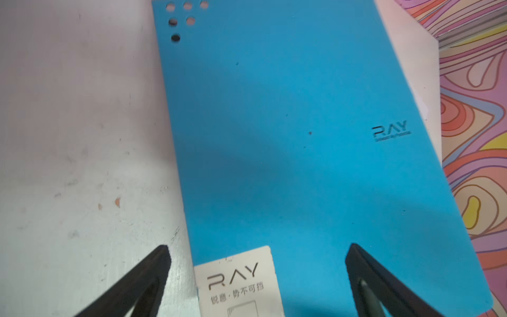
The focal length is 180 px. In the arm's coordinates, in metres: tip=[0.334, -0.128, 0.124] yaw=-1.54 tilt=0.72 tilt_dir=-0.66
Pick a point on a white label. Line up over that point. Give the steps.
White label: pixel (235, 280)
Where the gripper would land: (219, 229)
Offset right in the image ≈ 0.011 m
Offset up in the image ≈ -0.035 m
Image right, in the arm's axes = (cos(yaw), sin(yaw)) = (cos(-1.54), sin(-1.54)) = (0.031, -1.000)
Image up, in the arm's axes = (-sin(yaw), cos(yaw)) = (1.000, 0.031)
Move = offset right × image right + offset up × image up = 0.011 × (0.031, -1.000) + (-0.035) × (1.000, 0.031) = (-0.035, -0.012) m
Goal = tip + move = (0.334, -0.128) + (-0.035, -0.012) = (0.299, -0.140) m
Length of the move = √((-0.035)² + (-0.012)²) = 0.037 m
Lined up to begin with (within 0.02 m)? 0.037 ≥ 0.02, so no
